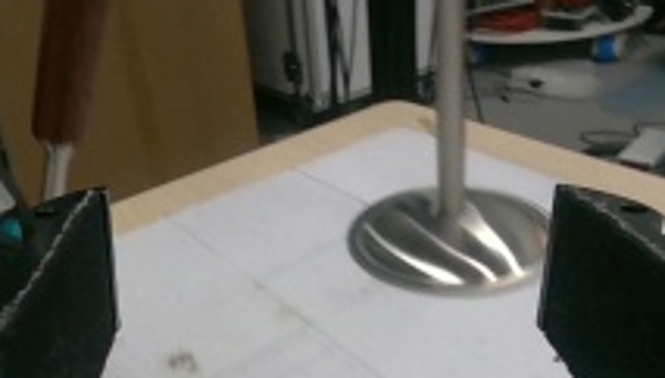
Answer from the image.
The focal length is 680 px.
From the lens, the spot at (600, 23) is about three hundred three centimetres away.
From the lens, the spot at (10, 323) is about seven centimetres away.
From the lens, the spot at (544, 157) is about sixty-two centimetres away.
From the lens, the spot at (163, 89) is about two hundred centimetres away.
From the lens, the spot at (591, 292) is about ten centimetres away.
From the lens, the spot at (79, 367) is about eight centimetres away.
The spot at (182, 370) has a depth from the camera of thirty-nine centimetres.
